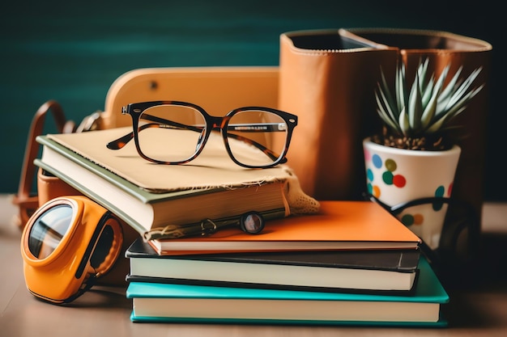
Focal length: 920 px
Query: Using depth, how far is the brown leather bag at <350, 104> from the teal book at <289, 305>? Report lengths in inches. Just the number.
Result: 7.6
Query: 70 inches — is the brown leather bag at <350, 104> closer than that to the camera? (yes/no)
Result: Yes
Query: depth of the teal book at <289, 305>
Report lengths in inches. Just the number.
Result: 25.2
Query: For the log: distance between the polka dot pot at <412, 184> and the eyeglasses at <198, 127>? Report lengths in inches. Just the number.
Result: 6.9
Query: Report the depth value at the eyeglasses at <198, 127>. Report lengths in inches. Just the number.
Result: 28.8
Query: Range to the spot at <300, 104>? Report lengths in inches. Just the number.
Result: 30.2
